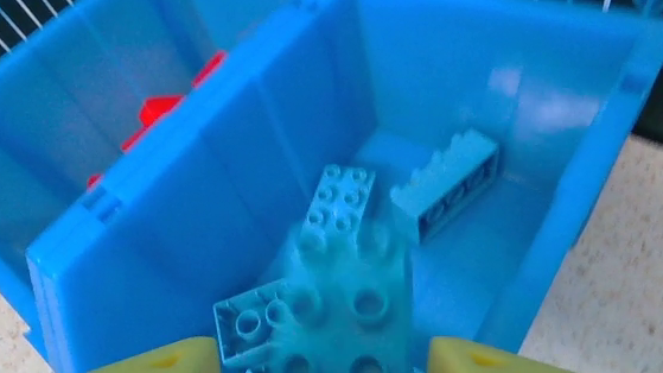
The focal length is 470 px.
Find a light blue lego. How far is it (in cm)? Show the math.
Position in the image: (439, 189)
Edges: (396, 225), (492, 141)
Span in pixels = sqrt((492 - 396)**2 + (225 - 141)**2) = 128 px
Actual span ~ 6.9 cm
Depth = focal length * actual span / span in pixels = 470 * 6.9 / 128 = 25.3 cm
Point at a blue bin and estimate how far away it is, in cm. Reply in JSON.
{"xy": [357, 64], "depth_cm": 26.5}
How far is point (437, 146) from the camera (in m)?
0.289
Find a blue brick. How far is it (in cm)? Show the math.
Position in the image: (339, 372)
Edges: (275, 345), (409, 345)
Span in pixels = 409 - 275 = 134 px
Actual span ~ 3.0 cm
Depth = focal length * actual span / span in pixels = 470 * 3.0 / 134 = 10.5 cm
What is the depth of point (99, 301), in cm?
18.6
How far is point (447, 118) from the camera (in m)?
0.265
